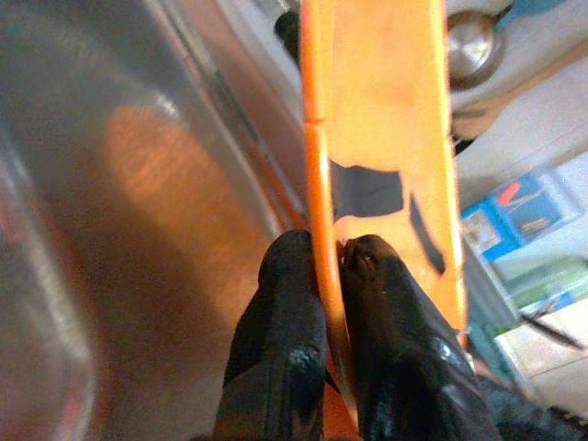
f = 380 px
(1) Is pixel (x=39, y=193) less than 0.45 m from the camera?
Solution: Yes.
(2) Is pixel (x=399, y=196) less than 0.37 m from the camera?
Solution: Yes.
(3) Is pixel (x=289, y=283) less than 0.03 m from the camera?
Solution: No.
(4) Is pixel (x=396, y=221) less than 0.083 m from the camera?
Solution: No.
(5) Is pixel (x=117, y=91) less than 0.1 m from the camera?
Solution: No.
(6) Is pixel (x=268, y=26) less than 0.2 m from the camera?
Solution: No.
